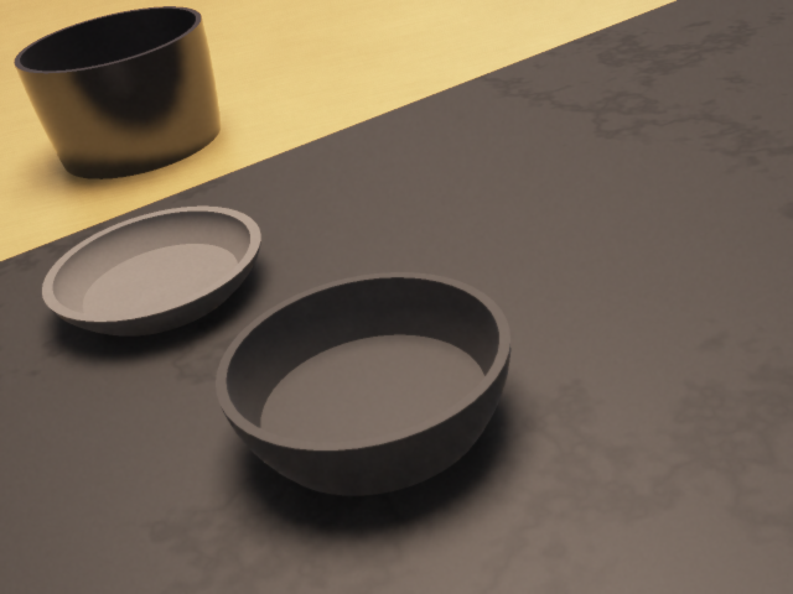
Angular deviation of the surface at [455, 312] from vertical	16 degrees
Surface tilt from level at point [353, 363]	0 degrees
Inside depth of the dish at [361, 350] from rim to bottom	1.2 centimetres
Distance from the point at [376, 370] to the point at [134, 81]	15.1 centimetres
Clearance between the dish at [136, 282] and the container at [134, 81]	5.3 centimetres
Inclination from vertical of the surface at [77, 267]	32 degrees
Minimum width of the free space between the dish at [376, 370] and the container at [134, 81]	13.0 centimetres
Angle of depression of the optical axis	32 degrees
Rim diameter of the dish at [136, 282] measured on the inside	5.0 centimetres
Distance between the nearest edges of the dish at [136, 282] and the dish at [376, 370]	2.9 centimetres
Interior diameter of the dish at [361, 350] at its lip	5.2 centimetres
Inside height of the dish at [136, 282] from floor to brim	0.7 centimetres
